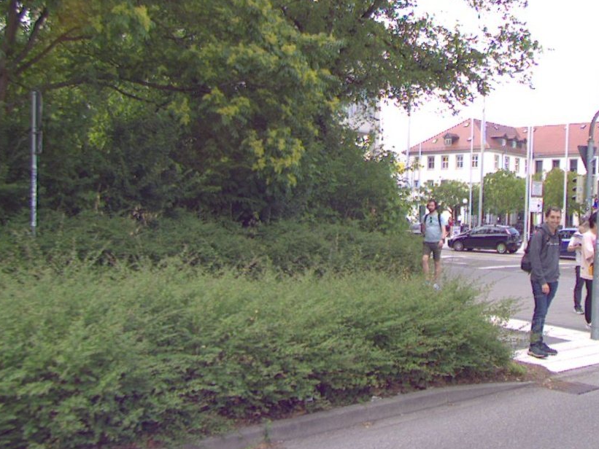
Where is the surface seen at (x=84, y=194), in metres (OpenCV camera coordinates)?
(-3.61, -0.49, 12.22)

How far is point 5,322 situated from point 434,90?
20930mm

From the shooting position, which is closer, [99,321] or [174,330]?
[99,321]

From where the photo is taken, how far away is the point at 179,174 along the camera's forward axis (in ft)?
43.1

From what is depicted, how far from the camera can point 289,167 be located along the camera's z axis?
14463mm

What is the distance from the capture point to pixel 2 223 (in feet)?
36.9

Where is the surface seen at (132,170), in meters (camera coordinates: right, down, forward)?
(-3.05, -0.94, 13.33)

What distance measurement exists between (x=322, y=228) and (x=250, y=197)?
1.57 meters

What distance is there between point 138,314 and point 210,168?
8622 millimetres

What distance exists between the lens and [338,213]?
56.5 feet

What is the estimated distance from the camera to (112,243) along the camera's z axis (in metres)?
11.4

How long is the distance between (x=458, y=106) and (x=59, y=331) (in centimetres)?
2569

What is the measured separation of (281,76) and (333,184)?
3583 millimetres

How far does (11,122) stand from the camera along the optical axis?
11.8 metres

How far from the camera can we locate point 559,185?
193 feet

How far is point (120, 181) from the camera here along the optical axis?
1290 centimetres

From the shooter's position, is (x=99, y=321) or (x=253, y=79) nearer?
(x=99, y=321)

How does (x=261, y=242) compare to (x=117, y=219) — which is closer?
(x=117, y=219)

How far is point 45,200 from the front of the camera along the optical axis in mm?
12007

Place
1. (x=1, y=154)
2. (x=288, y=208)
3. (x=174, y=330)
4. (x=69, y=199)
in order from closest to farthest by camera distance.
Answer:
(x=174, y=330)
(x=1, y=154)
(x=69, y=199)
(x=288, y=208)

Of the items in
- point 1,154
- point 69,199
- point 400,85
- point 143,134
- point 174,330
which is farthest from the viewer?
point 400,85

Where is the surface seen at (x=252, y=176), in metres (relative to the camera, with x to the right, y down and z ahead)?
(-0.96, -0.97, 15.04)

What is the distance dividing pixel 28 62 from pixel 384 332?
11526 millimetres
